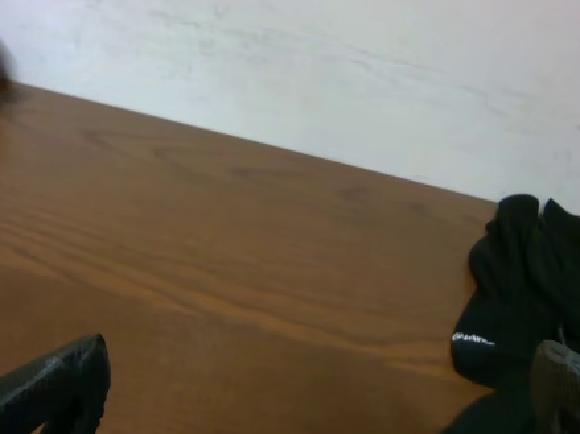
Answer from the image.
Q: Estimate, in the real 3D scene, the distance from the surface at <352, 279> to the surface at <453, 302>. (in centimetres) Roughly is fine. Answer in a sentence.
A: In the real scene, the surface at <352, 279> and the surface at <453, 302> are separated by 10 cm, point to point.
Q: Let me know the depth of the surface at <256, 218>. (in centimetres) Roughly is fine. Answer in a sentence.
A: The distance from the camera to the surface at <256, 218> is 46 cm.
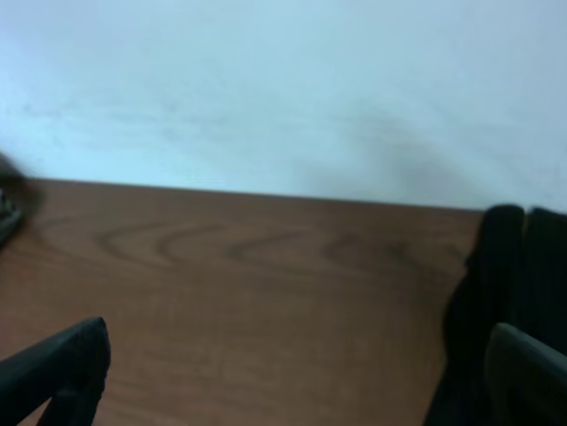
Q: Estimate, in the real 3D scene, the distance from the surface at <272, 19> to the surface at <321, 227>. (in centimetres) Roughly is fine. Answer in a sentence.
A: In the real scene, the surface at <272, 19> and the surface at <321, 227> are separated by 29 cm, point to point.
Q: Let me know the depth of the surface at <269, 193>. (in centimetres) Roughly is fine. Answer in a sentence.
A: The distance from the camera to the surface at <269, 193> is 61 cm.
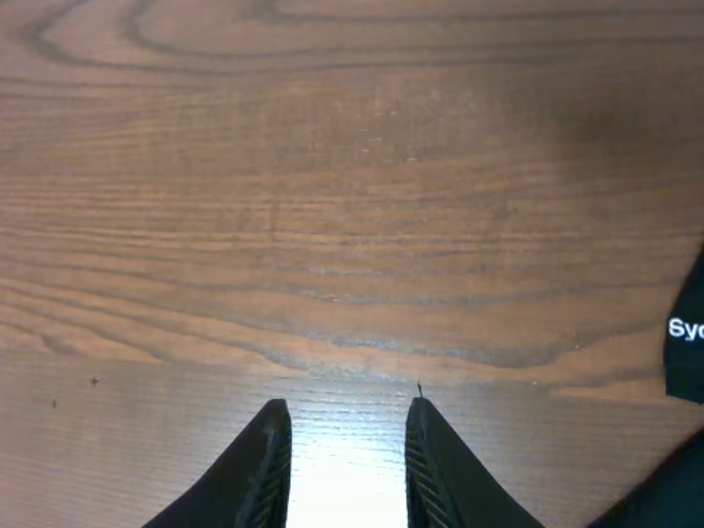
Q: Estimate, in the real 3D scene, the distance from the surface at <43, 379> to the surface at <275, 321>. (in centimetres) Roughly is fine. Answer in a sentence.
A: In the real scene, the surface at <43, 379> and the surface at <275, 321> are separated by 19 cm, point to point.
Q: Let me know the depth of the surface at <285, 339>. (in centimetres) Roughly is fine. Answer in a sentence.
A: The distance from the camera to the surface at <285, 339> is 30 cm.
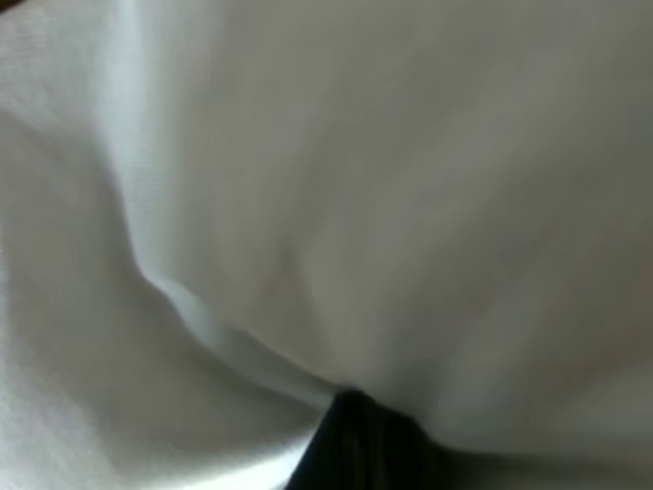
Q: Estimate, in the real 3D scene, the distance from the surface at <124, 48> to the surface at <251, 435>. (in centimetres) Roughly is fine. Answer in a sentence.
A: In the real scene, the surface at <124, 48> and the surface at <251, 435> are separated by 6 cm, point to point.
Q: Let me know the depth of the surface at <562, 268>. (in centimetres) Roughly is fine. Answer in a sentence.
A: The distance from the camera to the surface at <562, 268> is 9 cm.
